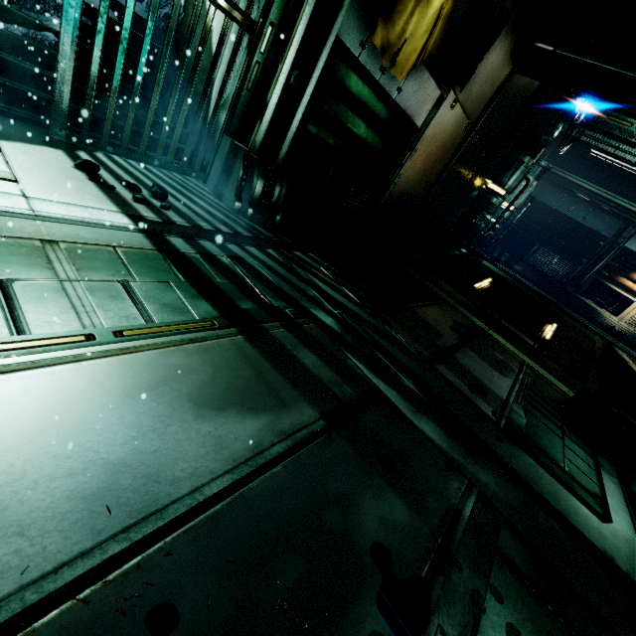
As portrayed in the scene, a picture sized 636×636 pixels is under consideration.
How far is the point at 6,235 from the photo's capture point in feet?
4.88

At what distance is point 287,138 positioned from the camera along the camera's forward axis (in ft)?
11.4

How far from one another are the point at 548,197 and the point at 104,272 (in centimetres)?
1460

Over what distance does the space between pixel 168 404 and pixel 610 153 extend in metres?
13.3

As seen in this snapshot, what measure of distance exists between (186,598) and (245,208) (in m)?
3.21

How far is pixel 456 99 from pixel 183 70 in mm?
4868

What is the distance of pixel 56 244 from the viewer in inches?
63.1

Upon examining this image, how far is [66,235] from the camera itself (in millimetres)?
1703

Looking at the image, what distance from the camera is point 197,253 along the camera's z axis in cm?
226

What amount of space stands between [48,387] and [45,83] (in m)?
3.08

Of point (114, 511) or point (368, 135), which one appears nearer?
point (114, 511)

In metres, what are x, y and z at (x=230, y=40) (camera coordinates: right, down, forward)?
(-0.88, -2.79, 3.20)

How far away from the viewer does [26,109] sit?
8.51 feet

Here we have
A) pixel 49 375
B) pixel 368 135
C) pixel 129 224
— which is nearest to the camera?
pixel 49 375

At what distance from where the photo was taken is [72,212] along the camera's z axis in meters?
1.90

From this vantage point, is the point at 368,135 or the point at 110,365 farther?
the point at 368,135

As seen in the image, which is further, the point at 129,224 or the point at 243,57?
the point at 243,57

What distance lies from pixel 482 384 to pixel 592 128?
10.8m

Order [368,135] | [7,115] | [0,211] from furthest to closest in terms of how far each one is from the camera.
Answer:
[368,135], [7,115], [0,211]

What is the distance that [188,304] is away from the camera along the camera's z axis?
176cm

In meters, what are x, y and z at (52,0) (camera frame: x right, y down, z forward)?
(-2.23, -2.66, 2.67)

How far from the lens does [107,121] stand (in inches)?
106

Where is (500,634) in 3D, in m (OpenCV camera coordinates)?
(0.66, 1.15, 1.16)
